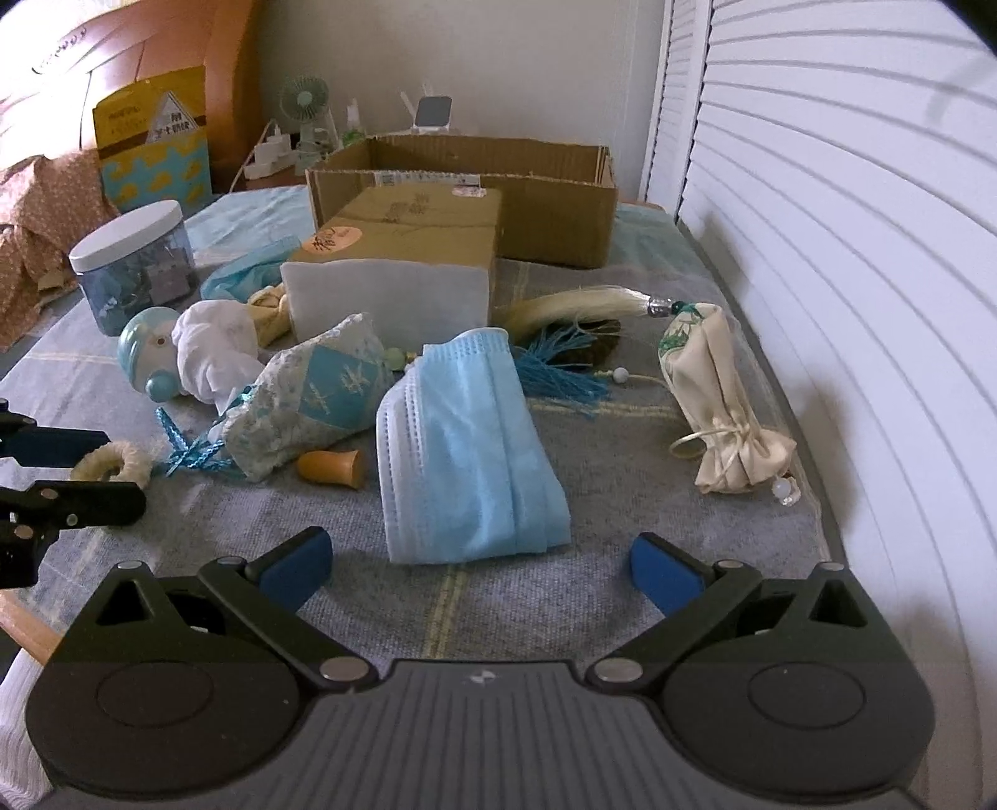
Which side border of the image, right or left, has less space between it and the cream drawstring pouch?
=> right
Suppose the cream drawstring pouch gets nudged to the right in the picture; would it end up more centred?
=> no
